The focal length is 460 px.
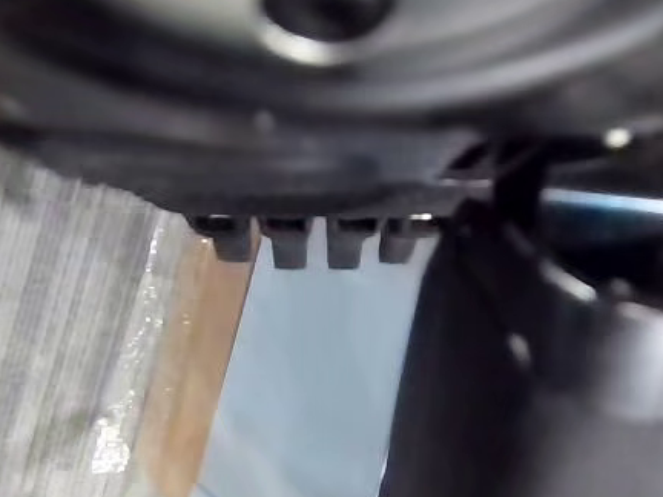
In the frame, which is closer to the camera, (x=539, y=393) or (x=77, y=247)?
(x=539, y=393)

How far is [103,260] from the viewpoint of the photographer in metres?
0.687

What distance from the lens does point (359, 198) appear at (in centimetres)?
7.8

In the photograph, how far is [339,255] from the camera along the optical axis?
0.449 feet

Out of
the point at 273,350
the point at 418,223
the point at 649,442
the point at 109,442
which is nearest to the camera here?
the point at 649,442

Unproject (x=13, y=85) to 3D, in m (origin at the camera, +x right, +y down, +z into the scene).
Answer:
(-0.034, -0.017, 0.049)

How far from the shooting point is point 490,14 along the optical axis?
4.6 centimetres

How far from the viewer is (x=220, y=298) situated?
1.988 ft

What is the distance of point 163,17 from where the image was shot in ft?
0.144

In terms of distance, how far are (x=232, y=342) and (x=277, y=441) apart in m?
0.151

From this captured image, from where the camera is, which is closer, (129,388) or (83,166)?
(83,166)

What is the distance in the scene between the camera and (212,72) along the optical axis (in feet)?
0.156

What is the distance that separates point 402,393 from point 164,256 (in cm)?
72.6

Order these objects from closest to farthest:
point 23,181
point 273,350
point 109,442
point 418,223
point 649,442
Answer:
point 649,442 → point 418,223 → point 273,350 → point 23,181 → point 109,442

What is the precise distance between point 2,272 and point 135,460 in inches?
16.16

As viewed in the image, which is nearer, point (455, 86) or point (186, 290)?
point (455, 86)

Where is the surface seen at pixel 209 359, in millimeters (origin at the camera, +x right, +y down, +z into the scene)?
(-164, 150, 600)

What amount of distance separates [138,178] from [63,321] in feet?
2.351

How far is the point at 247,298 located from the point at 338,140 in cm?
51.2

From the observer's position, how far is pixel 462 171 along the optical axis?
0.206 feet

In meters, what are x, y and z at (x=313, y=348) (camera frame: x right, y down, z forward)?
(-0.017, 0.098, 0.436)

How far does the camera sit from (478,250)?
0.055m

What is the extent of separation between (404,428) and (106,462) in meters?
0.865
